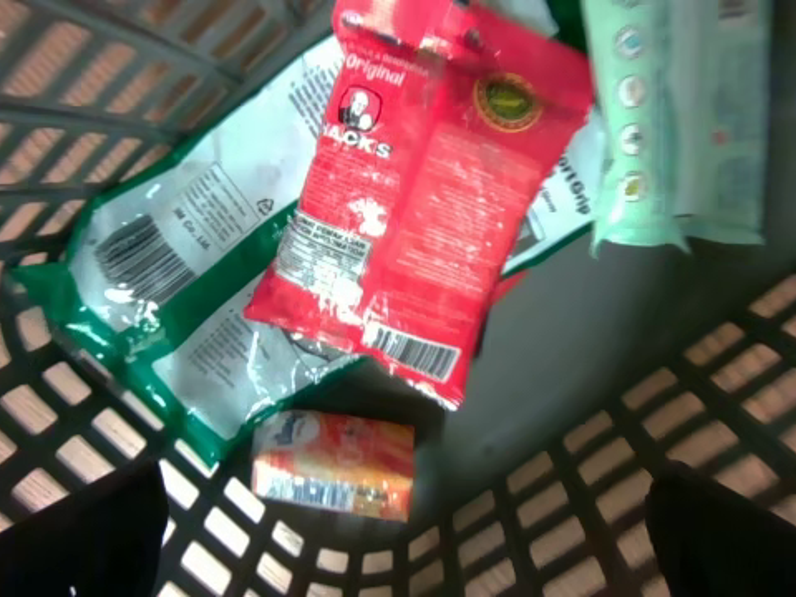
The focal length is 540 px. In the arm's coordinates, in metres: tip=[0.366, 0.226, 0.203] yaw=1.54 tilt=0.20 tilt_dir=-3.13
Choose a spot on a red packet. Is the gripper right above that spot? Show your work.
Red packet: at (335, 458)
Spot straight below the gripper: (405, 295)
Error right in the image ≈ -0.032 m
Error up in the image ≈ -0.078 m
Image right, in the arm's axes = (cos(yaw), sin(yaw)) = (cos(1.54), sin(1.54)) = (0.031, 1.000)
Image up, in the arm's axes = (-sin(yaw), cos(yaw)) = (-1.000, 0.031)
Move = error right × image right + error up × image up = -0.032 × (0.031, 1.000) + (-0.078) × (-1.000, 0.031) = (0.077, -0.034) m
New position = tip + move = (0.366, 0.226) + (0.077, -0.034) = (0.443, 0.192) m
Distance to move = √(0.077² + (-0.034)²) = 0.084 m
Lined up (within 0.02 m)? 0.084 ≥ 0.02, so no
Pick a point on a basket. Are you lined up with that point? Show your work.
Basket: at (37, 93)
Spot straight below the gripper: (405, 295)
Error right in the image ≈ -0.107 m
Error up in the image ≈ 0.075 m
Image right, in the arm's axes = (cos(yaw), sin(yaw)) = (cos(1.54), sin(1.54)) = (0.031, 1.000)
Image up, in the arm's axes = (-sin(yaw), cos(yaw)) = (-1.000, 0.031)
Move = error right × image right + error up × image up = -0.107 × (0.031, 1.000) + 0.075 × (-1.000, 0.031) = (-0.078, -0.105) m
New position = tip + move = (0.366, 0.226) + (-0.078, -0.105) = (0.288, 0.121) m
Distance to move = √((-0.078)² + (-0.105)²) = 0.131 m
Lined up (within 0.02 m)? 0.131 ≥ 0.02, so no
